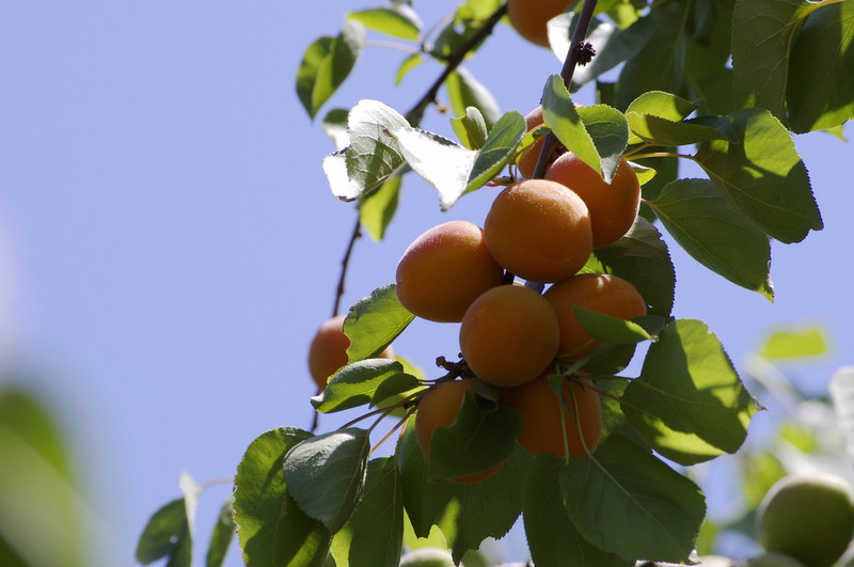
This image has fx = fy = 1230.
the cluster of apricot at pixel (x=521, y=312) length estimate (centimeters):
15.6
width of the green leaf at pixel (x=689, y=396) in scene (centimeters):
5.8
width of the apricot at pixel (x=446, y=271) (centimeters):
4.5
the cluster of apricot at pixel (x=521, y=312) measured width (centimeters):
10.3
